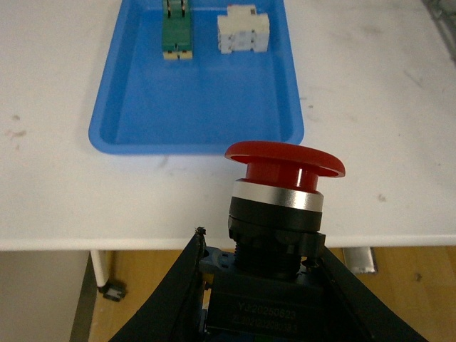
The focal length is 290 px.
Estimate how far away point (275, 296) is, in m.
0.074
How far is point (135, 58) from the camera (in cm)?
42.1
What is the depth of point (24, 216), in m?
0.313
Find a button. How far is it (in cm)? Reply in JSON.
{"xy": [283, 160], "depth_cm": 7.8}
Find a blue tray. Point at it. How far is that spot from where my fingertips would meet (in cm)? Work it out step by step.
Where the fingertips would meet: pixel (252, 235), depth ≈ 10.2 cm
Blue tray: pixel (207, 107), depth ≈ 38.2 cm
Forward = object depth - fingertip depth = 38.2 - 10.2 = 28.0 cm
Right of the fingertips ≈ -3.6 cm
Down from the fingertips ≈ -11.1 cm
Distance = √(forward² + right² + down²) = √(28.0² + (-3.6)² + (-11.1)²) = 30.3 cm
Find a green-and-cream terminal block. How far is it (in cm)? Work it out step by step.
Pixel: (176, 33)
Edge pixels: (162, 29), (192, 29)
Size in pixels = 192 - 162 = 30 px
Actual size ≈ 4.3 cm
Distance from the camera = focal length × actual size / size in pixels = 290 × 4.3 / 30 = 41.6 cm
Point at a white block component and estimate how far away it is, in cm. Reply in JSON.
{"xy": [242, 31], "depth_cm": 39.7}
